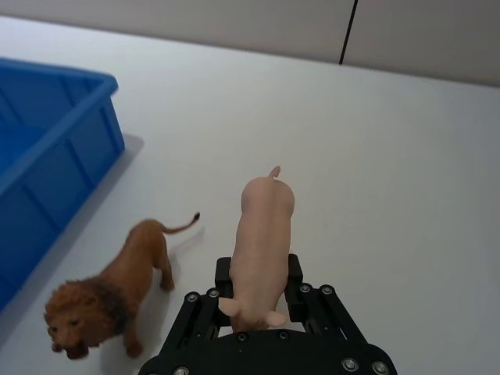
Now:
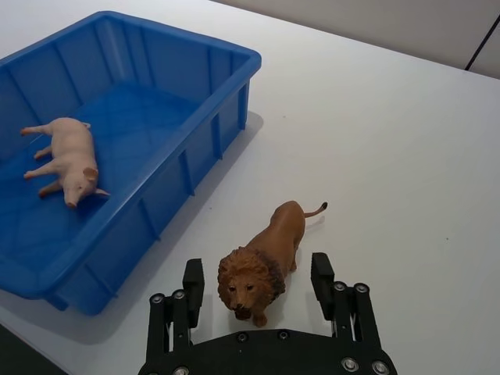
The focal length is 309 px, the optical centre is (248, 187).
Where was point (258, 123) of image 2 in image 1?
[138, 144]
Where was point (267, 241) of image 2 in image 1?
[113, 266]
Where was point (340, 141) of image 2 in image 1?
[221, 148]
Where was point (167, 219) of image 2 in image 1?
[30, 263]
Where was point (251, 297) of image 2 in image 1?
[77, 333]
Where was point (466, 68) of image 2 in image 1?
[340, 62]
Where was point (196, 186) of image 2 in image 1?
[68, 220]
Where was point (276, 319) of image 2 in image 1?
[154, 343]
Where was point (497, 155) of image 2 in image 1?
[368, 136]
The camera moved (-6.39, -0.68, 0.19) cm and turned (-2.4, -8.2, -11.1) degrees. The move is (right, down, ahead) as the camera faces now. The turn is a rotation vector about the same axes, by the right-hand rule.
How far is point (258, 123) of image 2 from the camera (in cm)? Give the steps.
Same point in image 1: (138, 144)
Lens distortion: small
Without the rotation = (138, 144) rotated by (2.4, 8.2, 11.1) degrees = (196, 117)
Parallax in x = 196 - 258 = -62 px
Pixels from centre = 196 - 248 = -52 px
Depth = (focal length * move right - pixels from centre * move ahead) / parallax = (309 * (-6.39) - (-52) * 0.19) / (-62) = (-1974.51 - (-9.88)) / (-62) = -1964.63 / (-62) = 31.7 cm
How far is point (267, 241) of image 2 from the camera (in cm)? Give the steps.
Same point in image 1: (113, 266)
Lens distortion: small
Without the rotation = (113, 266) rotated by (2.4, 8.2, 11.1) degrees = (153, 227)
Parallax in x = 153 - 267 = -114 px
Pixels from centre = 153 - 248 = -95 px
Depth = (focal length * move right - pixels from centre * move ahead) / parallax = (309 * (-6.39) - (-95) * 0.19) / (-114) = (-1974.51 - (-18.05)) / (-114) = -1956.46 / (-114) = 17.2 cm
